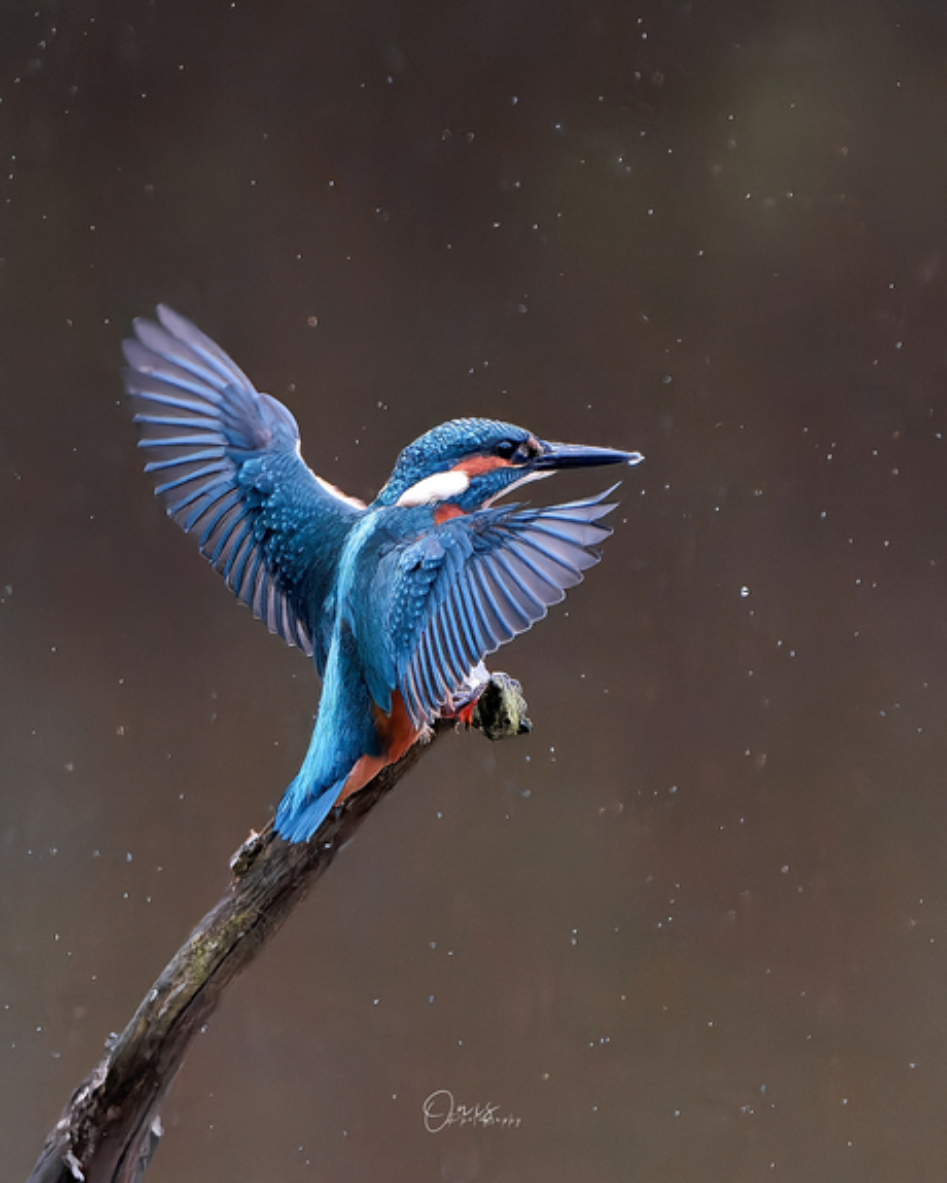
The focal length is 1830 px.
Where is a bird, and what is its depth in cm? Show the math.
Position in the image: (359, 556)
Edges: (124, 371), (499, 647)
Size in pixels = √((499 - 124)² + (647 - 371)²) = 466 px
Physical size ≈ 14.8 cm
Depth = focal length · physical size / size in pixels = 1830 · 14.8 / 466 = 58.1 cm
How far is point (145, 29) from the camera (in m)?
0.815
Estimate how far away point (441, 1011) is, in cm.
84.6
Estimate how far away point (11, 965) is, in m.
0.855
